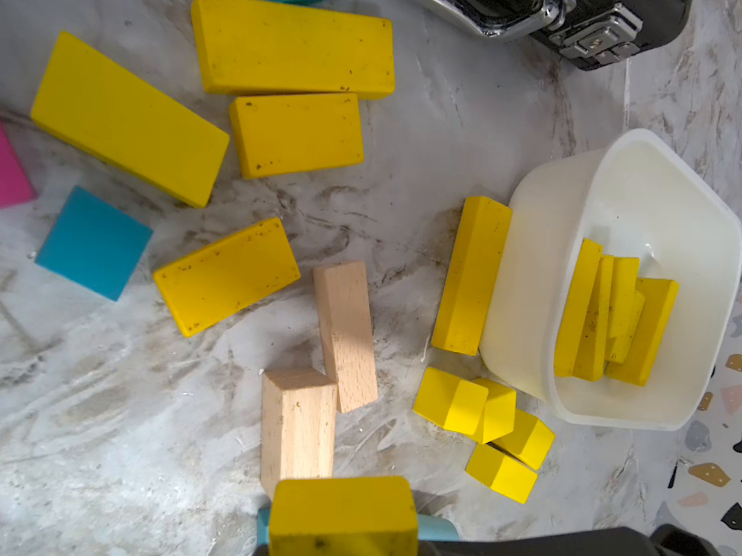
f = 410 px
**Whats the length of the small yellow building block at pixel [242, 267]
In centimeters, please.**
5.8

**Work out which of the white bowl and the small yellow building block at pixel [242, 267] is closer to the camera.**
small yellow building block

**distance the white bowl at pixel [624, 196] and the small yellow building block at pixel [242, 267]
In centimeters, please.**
29.2

